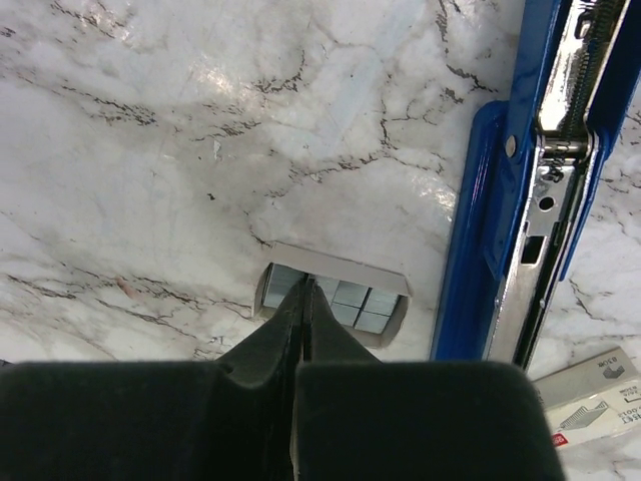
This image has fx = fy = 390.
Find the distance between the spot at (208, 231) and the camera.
approximately 155 mm
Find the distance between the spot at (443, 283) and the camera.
approximately 159 mm
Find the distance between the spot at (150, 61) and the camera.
approximately 123 mm
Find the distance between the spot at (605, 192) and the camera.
approximately 133 mm
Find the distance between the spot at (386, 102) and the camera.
approximately 124 mm
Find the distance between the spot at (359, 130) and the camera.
approximately 129 mm
